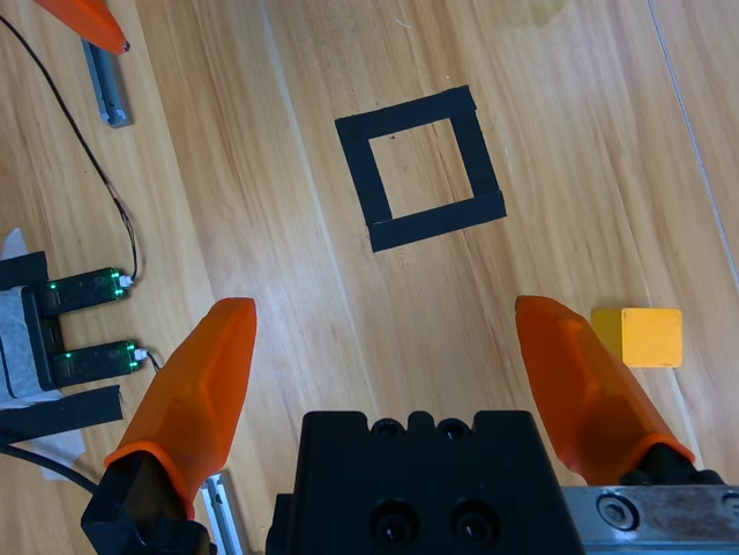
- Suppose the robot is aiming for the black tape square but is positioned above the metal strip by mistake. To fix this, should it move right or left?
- Right.
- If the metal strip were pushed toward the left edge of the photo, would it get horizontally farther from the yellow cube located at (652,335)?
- Yes.
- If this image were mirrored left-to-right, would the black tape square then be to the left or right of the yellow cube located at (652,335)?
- Right.
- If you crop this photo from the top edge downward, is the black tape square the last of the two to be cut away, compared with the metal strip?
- Yes.
